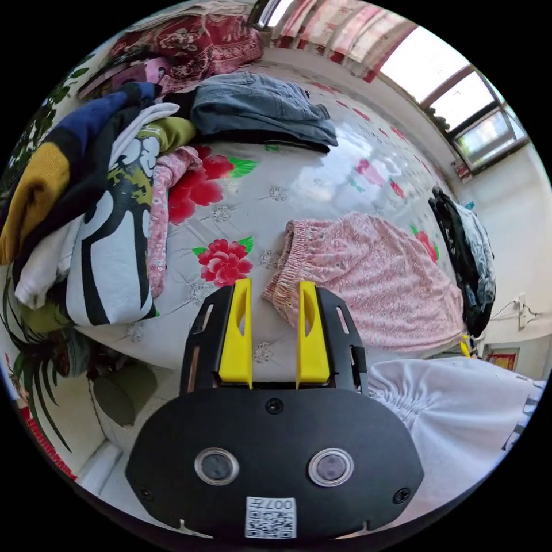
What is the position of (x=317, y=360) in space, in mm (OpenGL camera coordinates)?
(18, -36, -66)

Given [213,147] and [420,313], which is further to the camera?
[420,313]

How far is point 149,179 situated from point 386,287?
384 millimetres

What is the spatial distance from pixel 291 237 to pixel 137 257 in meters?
0.187

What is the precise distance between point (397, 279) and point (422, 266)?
0.404 ft

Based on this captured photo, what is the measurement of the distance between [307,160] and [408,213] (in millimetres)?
355

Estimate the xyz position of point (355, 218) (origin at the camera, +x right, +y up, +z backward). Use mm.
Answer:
(141, 115, -263)

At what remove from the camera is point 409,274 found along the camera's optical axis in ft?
0.981

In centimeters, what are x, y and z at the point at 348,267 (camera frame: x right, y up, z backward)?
(11.1, 2.3, -23.8)

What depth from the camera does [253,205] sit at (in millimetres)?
226

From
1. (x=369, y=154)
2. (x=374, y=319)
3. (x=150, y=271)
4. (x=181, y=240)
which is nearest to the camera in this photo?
(x=150, y=271)

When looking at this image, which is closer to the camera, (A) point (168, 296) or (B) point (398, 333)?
(A) point (168, 296)

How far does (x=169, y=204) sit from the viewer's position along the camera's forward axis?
190 mm

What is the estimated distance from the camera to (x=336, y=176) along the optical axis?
11.77 inches

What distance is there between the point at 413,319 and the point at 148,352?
0.487 metres

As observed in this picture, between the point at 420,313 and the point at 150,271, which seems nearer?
the point at 150,271

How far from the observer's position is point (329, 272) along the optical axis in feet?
0.730

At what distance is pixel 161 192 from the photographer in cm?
14.4

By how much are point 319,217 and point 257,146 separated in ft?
0.639

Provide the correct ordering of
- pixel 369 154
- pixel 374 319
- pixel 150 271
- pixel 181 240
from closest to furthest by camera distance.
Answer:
pixel 150 271
pixel 181 240
pixel 374 319
pixel 369 154

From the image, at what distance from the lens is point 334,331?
8.0cm

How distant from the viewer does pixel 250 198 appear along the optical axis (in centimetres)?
22.7

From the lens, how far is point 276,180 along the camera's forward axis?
24.8 cm
